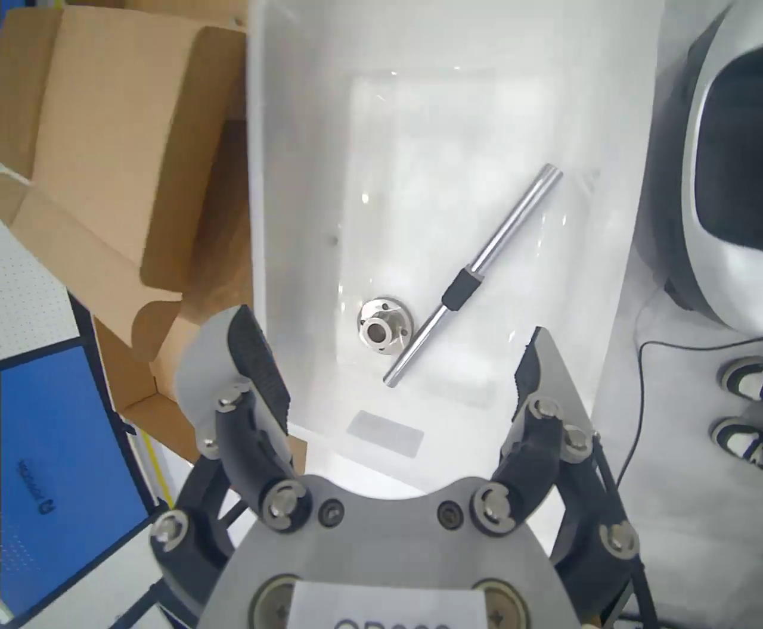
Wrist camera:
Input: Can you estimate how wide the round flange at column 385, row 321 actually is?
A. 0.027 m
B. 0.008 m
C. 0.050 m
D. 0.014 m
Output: C
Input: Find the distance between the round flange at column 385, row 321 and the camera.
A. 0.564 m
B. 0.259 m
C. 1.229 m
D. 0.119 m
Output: B
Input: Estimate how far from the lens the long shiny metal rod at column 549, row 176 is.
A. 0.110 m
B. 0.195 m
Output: B
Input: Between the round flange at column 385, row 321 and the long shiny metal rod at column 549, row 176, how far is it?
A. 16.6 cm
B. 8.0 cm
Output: A
